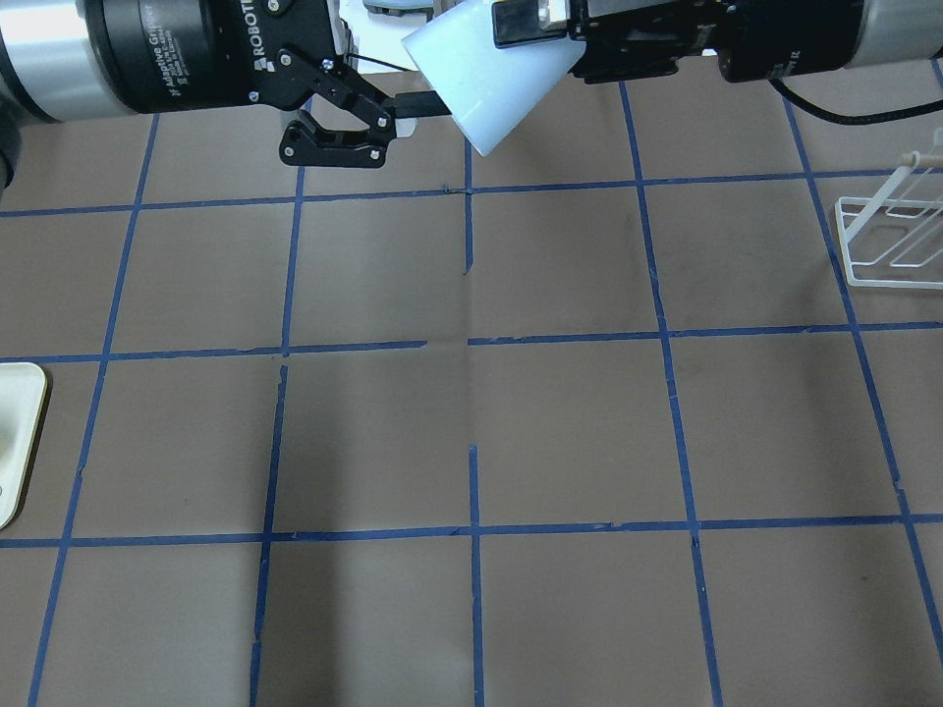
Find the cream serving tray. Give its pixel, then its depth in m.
(5, 402), 0.879 m
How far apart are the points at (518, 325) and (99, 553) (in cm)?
57.2
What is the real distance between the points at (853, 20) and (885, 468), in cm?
61.7
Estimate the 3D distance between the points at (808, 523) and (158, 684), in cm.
73.5
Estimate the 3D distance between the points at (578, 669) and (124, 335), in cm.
69.8
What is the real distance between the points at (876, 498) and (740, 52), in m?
0.626
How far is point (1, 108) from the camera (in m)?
0.341
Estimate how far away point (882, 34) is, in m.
0.336
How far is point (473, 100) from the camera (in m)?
0.369
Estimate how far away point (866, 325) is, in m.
0.866
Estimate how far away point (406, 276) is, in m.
0.930
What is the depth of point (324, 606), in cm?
76.2
